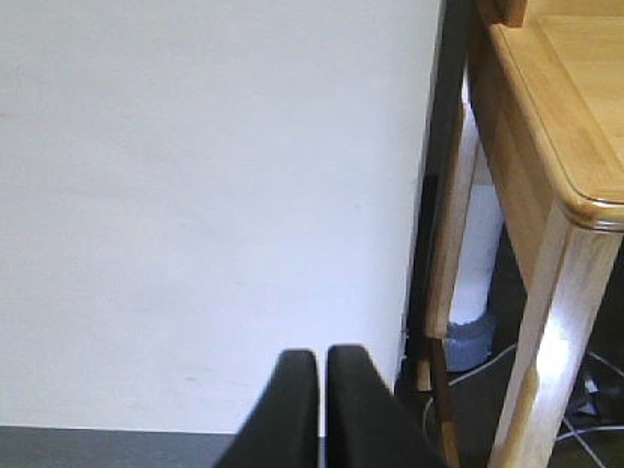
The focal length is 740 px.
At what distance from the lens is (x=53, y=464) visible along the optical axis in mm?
1152

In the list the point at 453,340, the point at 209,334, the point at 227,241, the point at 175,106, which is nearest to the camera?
the point at 175,106

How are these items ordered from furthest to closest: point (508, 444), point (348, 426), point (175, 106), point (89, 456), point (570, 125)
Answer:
1. point (89, 456)
2. point (175, 106)
3. point (508, 444)
4. point (570, 125)
5. point (348, 426)

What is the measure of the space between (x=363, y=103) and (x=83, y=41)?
28.6 cm

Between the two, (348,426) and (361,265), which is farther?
(361,265)

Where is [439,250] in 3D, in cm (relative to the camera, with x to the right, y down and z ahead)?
(19.5, 2.5, 113.4)

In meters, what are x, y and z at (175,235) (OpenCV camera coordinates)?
(-0.161, 0.002, 0.882)

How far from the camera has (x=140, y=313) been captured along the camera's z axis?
3.154ft

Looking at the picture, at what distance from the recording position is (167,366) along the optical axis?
102.2cm

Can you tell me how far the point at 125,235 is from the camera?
0.884 m

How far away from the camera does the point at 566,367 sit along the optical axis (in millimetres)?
601

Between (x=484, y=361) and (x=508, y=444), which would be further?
(x=484, y=361)

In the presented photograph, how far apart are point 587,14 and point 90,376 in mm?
771

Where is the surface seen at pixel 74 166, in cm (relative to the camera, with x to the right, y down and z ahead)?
(-26.2, -7.5, 82.8)

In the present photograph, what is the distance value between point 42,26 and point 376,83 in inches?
13.11

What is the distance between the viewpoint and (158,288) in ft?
3.065

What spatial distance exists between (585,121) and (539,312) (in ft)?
0.497

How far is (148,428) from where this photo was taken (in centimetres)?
110.3

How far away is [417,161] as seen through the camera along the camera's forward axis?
2.642 ft

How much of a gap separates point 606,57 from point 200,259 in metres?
0.502

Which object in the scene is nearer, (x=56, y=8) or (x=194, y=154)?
(x=56, y=8)

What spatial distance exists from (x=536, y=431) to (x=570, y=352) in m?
0.103

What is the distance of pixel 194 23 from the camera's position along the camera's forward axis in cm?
72.2
